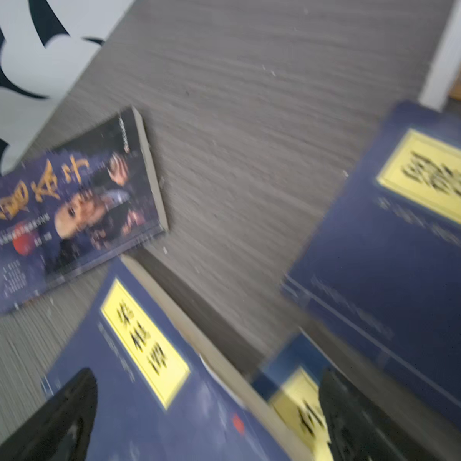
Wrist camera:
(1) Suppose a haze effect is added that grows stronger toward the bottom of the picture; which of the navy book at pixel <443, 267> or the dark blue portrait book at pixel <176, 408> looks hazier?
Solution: the dark blue portrait book
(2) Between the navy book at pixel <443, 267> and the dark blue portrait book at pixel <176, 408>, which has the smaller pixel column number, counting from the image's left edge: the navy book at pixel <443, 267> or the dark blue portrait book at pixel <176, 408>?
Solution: the dark blue portrait book
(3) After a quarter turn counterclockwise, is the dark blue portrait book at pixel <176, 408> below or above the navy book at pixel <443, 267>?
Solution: below
